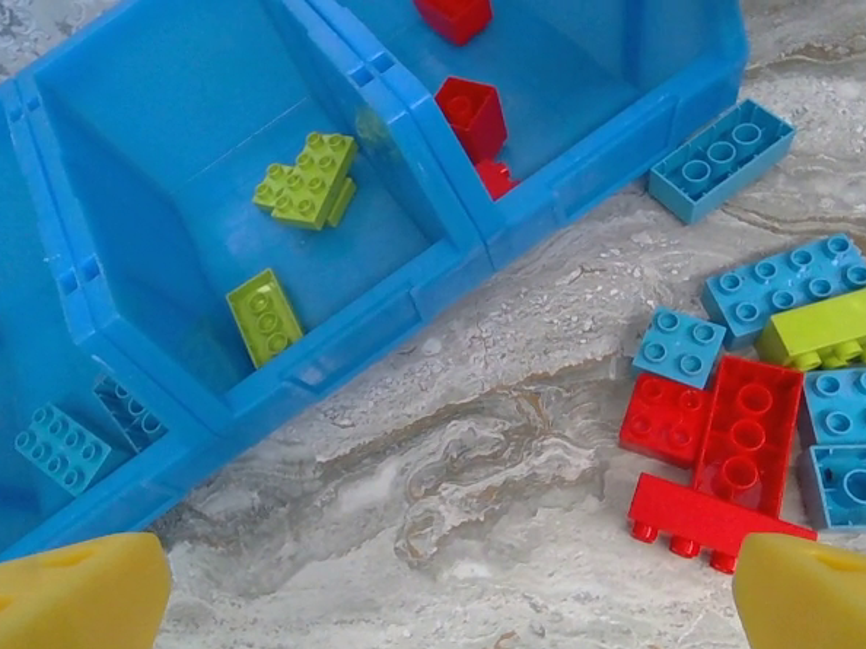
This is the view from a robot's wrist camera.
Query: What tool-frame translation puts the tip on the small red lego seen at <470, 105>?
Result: right 0.012 m; up 0.058 m; forward 0.276 m
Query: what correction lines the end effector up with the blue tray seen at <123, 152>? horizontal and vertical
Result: left 0.212 m; up 0.029 m
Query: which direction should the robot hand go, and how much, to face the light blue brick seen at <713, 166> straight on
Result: right 0.133 m; up 0.032 m
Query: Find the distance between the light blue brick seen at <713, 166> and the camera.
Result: 0.285 m
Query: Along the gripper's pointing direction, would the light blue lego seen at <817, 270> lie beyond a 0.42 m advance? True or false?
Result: false
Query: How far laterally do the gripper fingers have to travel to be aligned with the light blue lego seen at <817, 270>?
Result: right 0.165 m
